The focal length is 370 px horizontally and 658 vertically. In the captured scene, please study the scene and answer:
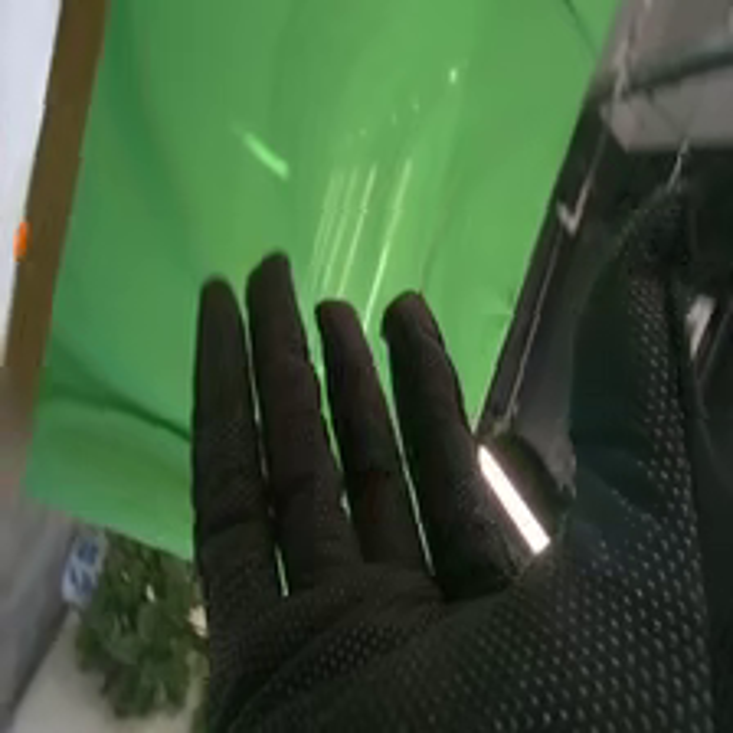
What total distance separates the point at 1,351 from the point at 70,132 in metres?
0.12

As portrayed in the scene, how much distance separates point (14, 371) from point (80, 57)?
6.79 inches

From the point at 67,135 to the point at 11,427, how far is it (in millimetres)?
166

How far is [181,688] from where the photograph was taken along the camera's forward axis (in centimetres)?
259.9

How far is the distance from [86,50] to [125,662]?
9.550 ft

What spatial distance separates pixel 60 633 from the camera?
99.30 inches

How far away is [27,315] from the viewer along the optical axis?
0.34 meters

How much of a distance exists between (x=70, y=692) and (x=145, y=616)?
459mm

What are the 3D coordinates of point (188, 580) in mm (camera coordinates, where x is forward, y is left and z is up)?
(2799, 1385, -929)

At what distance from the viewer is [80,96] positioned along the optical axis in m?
0.34

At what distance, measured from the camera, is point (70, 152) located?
34.6 cm

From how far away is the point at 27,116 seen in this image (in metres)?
0.29

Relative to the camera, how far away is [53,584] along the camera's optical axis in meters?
2.39

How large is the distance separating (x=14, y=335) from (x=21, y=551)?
2.33 meters

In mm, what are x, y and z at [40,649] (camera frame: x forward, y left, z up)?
(2358, 2112, -1032)

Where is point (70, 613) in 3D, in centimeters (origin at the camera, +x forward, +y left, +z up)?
(259.2, 212.0, -99.4)

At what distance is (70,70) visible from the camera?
0.32 m

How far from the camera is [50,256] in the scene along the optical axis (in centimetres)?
35.2
